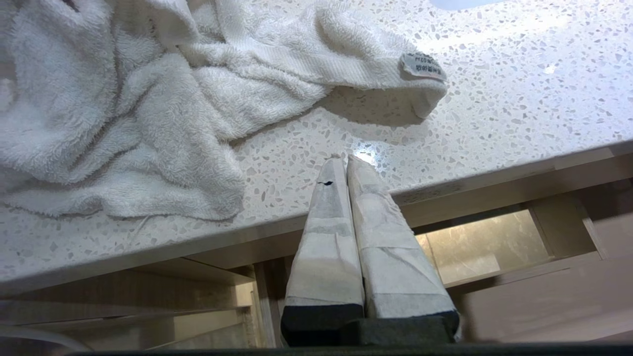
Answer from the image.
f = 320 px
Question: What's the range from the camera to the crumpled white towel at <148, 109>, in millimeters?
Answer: 174mm from the camera.

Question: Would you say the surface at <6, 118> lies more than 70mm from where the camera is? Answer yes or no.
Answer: Yes.

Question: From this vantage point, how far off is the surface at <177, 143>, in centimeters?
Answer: 17.3cm from the camera.

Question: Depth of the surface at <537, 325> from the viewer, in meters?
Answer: Maybe 0.691m.

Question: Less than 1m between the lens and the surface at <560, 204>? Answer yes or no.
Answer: Yes.

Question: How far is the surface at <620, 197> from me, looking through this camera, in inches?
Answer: The depth is 31.0in.

